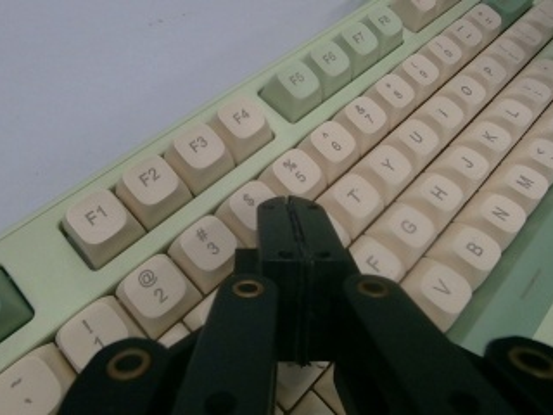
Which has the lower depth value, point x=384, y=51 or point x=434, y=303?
point x=434, y=303
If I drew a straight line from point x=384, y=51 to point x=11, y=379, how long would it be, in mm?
173
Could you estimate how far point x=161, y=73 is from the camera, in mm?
186
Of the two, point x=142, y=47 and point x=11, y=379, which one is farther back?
point x=142, y=47
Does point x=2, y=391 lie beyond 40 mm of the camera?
Yes
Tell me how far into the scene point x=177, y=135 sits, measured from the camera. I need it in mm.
118
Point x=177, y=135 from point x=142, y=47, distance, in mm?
107
